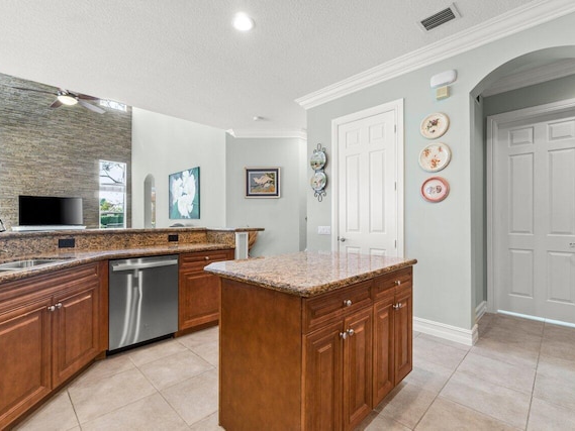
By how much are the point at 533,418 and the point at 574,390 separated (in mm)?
551

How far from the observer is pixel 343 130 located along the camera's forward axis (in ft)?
11.6

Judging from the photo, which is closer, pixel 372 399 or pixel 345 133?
pixel 372 399

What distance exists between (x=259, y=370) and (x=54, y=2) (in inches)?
114

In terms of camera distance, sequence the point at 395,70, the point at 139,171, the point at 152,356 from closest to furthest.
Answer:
the point at 152,356
the point at 395,70
the point at 139,171

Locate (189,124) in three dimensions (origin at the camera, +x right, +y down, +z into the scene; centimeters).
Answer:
(-237, -219, 687)

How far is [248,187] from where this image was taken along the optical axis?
5.56m

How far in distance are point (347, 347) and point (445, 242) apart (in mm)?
1844

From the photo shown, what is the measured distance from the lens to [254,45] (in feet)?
8.75

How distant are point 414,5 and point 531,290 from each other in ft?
10.6

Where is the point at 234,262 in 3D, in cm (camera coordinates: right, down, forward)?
(-33, 29, 177)

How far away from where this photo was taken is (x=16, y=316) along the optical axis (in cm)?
158

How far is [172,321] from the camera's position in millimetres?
2759

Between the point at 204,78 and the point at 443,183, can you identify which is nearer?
the point at 443,183

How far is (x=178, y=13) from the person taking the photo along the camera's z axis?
2.23 metres

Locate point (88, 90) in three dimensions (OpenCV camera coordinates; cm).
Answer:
(-242, -152, 344)

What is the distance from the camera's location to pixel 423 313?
2915 mm

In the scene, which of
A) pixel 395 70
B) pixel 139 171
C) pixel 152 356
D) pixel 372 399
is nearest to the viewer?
pixel 372 399

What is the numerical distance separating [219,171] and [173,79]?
8.55ft

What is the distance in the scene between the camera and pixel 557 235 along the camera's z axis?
3.15m

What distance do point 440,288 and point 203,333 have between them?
240cm

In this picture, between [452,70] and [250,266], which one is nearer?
[250,266]

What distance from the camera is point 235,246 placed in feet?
10.7
